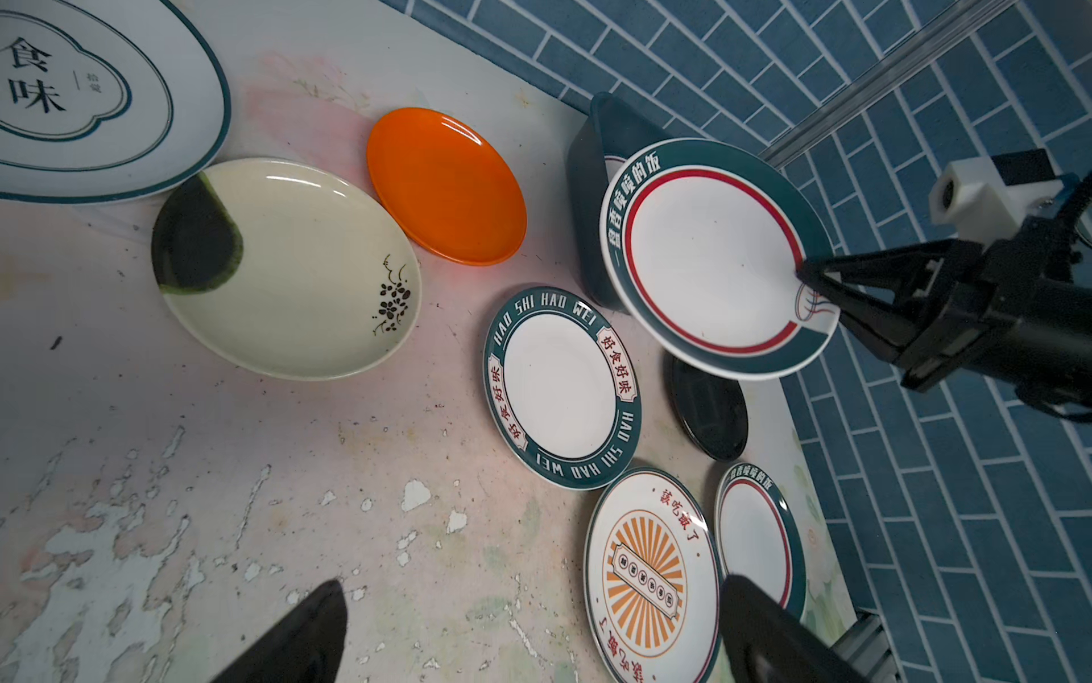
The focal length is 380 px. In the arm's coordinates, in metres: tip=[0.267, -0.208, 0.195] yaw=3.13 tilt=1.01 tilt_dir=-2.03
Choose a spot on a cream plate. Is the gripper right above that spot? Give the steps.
Cream plate: at (286, 262)
Where the gripper would land: (356, 569)
Offset right in the image ≈ -0.076 m
Offset up in the image ≈ 0.181 m
Image right, in the arm's axes = (cos(yaw), sin(yaw)) = (cos(3.13), sin(3.13)) = (-1.000, 0.012)
Image up, in the arm's axes = (-sin(yaw), cos(yaw)) = (-0.012, -1.000)
Move = offset right × image right + offset up × image up = -0.076 × (-1.000, 0.012) + 0.181 × (-0.012, -1.000) = (0.074, -0.182) m
Goal = tip + move = (0.267, -0.208) + (0.074, -0.182) = (0.341, -0.390) m
Distance to move = √(0.074² + (-0.182)²) = 0.196 m
Lined up (within 0.02 m)? 0.196 ≥ 0.02, so no
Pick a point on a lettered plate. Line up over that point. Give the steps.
Lettered plate: at (559, 375)
Where the gripper would land: (356, 569)
Offset right in the image ≈ 0.157 m
Offset up in the image ≈ 0.153 m
Image right, in the arm's axes = (cos(yaw), sin(yaw)) = (cos(3.13), sin(3.13)) = (-1.000, 0.012)
Image up, in the arm's axes = (-sin(yaw), cos(yaw)) = (-0.012, -1.000)
Move = offset right × image right + offset up × image up = 0.157 × (-1.000, 0.012) + 0.153 × (-0.012, -1.000) = (-0.159, -0.151) m
Goal = tip + move = (0.267, -0.208) + (-0.159, -0.151) = (0.108, -0.359) m
Distance to move = √((-0.159)² + (-0.151)²) = 0.219 m
Already lined up (within 0.02 m)? 0.219 ≥ 0.02, so no
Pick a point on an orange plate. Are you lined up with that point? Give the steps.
Orange plate: at (445, 183)
Where the gripper would land: (356, 569)
Offset right in the image ≈ 0.026 m
Offset up in the image ≈ 0.305 m
Image right, in the arm's axes = (cos(yaw), sin(yaw)) = (cos(3.13), sin(3.13)) = (-1.000, 0.012)
Image up, in the arm's axes = (-sin(yaw), cos(yaw)) = (-0.012, -1.000)
Move = offset right × image right + offset up × image up = 0.026 × (-1.000, 0.012) + 0.305 × (-0.012, -1.000) = (-0.030, -0.305) m
Goal = tip + move = (0.267, -0.208) + (-0.030, -0.305) = (0.237, -0.513) m
Distance to move = √((-0.030)² + (-0.305)²) = 0.306 m
Lined up (within 0.02 m)? 0.306 ≥ 0.02, so no
